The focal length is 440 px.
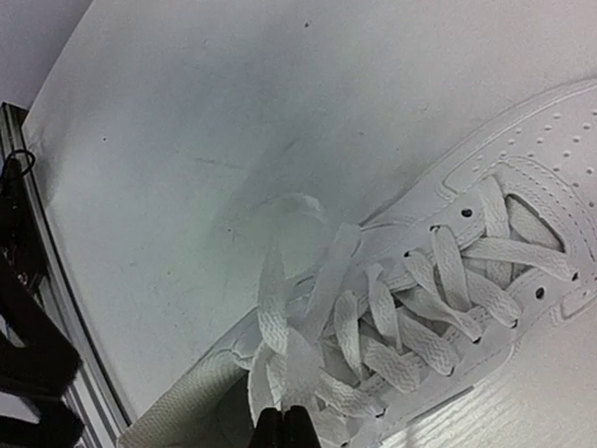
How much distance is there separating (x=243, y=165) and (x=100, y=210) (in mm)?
176

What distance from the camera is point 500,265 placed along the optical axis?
5.18 inches

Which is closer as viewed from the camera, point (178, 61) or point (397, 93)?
point (397, 93)

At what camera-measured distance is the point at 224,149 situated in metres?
0.31

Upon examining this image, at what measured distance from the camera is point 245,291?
0.931ft

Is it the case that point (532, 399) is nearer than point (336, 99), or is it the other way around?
point (532, 399)

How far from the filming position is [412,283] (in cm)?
13.7

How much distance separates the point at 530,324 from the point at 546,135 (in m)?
0.07

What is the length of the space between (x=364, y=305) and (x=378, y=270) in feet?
0.04

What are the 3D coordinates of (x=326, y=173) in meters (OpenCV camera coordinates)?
(0.017, -0.030, 0.261)

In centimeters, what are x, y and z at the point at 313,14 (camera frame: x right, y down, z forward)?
(1.1, -14.5, 28.0)

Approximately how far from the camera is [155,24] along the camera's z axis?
1.243 feet

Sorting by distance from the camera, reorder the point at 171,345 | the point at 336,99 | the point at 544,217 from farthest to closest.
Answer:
the point at 171,345 → the point at 336,99 → the point at 544,217

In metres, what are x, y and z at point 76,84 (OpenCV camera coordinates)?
(-0.262, -0.163, 0.452)

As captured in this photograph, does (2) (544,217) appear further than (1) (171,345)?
No

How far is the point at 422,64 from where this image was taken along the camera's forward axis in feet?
0.77

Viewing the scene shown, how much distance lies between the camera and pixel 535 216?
13.5 centimetres

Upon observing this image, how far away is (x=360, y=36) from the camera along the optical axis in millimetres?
258

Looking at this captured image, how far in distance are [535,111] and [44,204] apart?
1.628 feet

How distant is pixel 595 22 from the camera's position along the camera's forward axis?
0.18 meters

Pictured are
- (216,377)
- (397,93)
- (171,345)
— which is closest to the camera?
(216,377)

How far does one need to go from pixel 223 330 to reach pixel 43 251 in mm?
268

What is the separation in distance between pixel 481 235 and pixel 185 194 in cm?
23.5
